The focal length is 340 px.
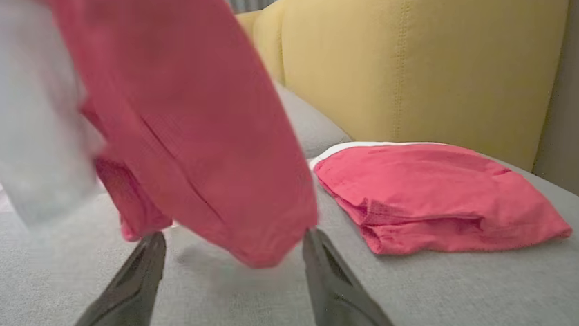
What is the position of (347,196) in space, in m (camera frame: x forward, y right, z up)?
(0.336, 0.054, -0.033)

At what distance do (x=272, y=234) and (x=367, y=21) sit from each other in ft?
1.933

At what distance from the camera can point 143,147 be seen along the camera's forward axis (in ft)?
0.498

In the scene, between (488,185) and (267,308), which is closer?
(267,308)

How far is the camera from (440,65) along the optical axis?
0.633 meters

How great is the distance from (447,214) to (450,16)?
436 mm

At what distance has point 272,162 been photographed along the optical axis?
7.42 inches

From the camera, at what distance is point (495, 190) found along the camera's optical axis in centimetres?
31.6

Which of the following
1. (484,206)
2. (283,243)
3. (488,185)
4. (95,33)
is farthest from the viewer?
(488,185)

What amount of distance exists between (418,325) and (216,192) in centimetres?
15.4

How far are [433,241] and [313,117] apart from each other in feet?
1.949

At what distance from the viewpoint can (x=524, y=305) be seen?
0.764 feet

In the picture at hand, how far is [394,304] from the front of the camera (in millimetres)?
234

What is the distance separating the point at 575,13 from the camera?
655 mm

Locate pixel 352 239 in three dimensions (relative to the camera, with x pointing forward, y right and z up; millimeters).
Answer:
(300, 53, -67)

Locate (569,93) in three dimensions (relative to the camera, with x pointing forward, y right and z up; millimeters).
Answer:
(683, 481, 117)

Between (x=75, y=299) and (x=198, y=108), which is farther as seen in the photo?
(x=75, y=299)

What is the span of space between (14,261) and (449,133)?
694mm

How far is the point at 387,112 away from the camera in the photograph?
0.684 m

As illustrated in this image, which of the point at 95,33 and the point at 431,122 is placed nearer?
the point at 95,33

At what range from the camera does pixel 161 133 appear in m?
0.151

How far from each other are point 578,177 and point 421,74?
0.341 meters

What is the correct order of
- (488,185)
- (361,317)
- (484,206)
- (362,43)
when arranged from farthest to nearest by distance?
(362,43) → (488,185) → (484,206) → (361,317)
